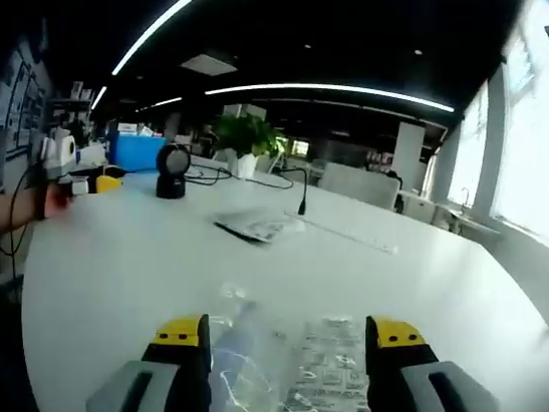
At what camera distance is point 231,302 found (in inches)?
7.90

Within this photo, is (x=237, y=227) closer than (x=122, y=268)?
No

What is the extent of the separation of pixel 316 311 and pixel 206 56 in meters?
4.294

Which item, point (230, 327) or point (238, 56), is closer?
point (230, 327)

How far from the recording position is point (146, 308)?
0.521ft

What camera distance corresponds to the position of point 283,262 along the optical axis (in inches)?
12.00

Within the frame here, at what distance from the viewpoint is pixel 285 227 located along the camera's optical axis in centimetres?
40.2

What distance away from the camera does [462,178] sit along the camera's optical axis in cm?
225.2

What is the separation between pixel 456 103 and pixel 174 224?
442.6 centimetres

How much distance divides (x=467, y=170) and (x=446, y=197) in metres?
0.911

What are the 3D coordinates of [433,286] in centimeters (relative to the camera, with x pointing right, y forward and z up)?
(27.4, 27.5, -13.9)

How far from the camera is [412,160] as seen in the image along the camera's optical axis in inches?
164.97

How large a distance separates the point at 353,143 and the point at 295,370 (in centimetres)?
564.7

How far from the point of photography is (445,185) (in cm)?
309.2

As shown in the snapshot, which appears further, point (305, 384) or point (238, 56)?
point (238, 56)

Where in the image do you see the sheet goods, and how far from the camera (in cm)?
[319, 390], 10.8 cm

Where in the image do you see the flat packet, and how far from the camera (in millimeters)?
[254,226], 383 millimeters

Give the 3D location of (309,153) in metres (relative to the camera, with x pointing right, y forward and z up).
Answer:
(0.905, 5.430, 1.379)

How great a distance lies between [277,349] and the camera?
0.488ft
